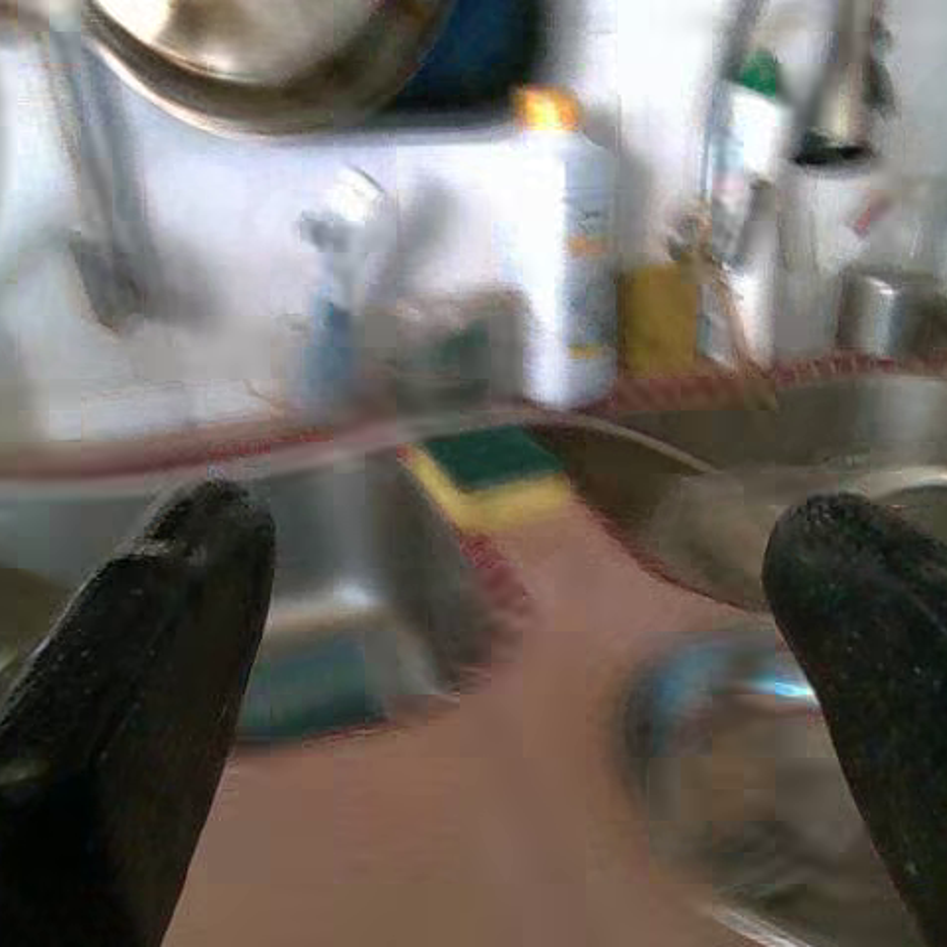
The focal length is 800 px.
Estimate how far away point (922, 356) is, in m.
0.71
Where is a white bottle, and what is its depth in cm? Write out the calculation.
Location: (567, 176)
Edges: (564, 91), (564, 407)
Apparent size = 407 − 91 = 316 px
Physical size ≈ 22.5 cm
Distance = focal length × physical size / apparent size = 800 × 22.5 / 316 = 57.0 cm
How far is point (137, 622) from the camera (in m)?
0.07
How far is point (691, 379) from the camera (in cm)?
67.5
